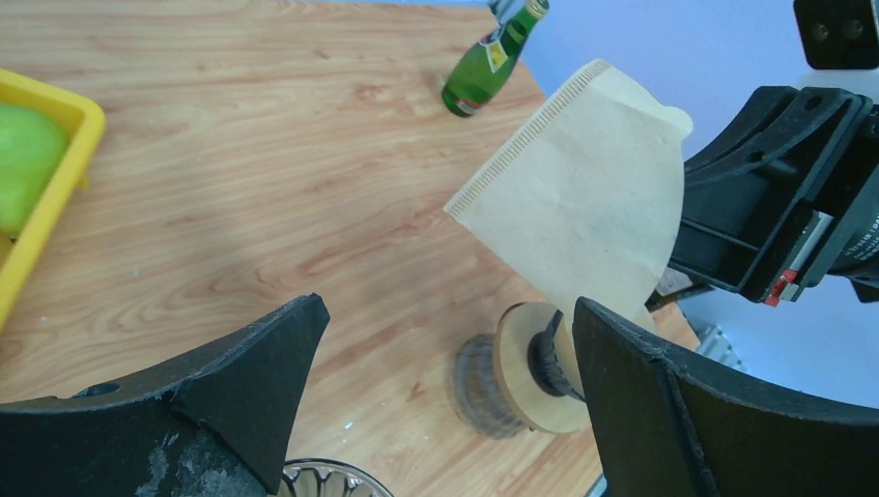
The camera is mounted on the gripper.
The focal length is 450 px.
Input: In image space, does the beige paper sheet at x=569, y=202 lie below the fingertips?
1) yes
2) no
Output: 2) no
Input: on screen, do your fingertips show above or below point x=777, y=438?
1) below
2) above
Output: 2) above
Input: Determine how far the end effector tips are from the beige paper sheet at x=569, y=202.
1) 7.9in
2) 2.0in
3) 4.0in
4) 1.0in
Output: 3) 4.0in
